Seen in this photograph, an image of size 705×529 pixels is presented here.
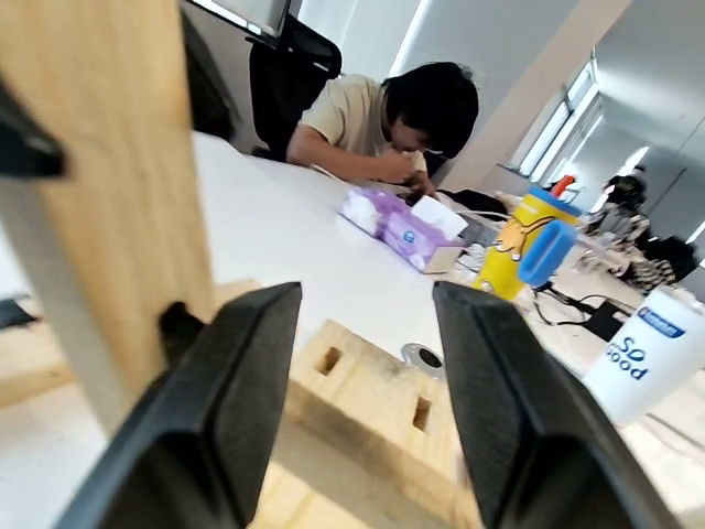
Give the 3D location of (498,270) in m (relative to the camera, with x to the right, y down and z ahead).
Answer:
(0.226, -0.017, 0.536)

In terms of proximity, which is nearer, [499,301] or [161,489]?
[161,489]

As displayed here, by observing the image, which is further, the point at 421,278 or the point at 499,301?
the point at 421,278

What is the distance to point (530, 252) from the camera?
44.9 centimetres

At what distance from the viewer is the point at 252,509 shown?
0.229 ft

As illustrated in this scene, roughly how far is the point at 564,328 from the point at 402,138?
703mm

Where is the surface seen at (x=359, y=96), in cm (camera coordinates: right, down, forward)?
(0.7, -52.6, 95.4)

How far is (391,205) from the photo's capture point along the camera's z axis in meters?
0.620

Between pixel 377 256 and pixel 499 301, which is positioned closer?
pixel 499 301

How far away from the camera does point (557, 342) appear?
47.1cm

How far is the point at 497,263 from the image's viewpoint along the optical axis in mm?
536

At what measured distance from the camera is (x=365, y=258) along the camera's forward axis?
0.513 metres

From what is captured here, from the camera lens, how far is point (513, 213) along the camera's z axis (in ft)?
1.686

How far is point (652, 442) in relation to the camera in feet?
1.100

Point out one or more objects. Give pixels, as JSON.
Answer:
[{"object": "board", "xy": [376, 402]}]

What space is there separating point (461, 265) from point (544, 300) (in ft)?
0.520

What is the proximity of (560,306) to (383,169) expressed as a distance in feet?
1.798

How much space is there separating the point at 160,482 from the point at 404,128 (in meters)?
1.039
